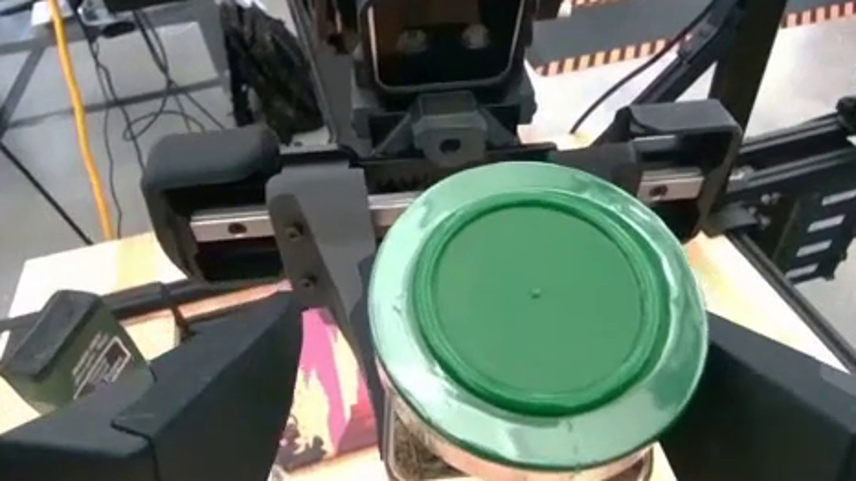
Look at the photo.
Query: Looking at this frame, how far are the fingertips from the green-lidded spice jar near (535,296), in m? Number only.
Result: 0.035
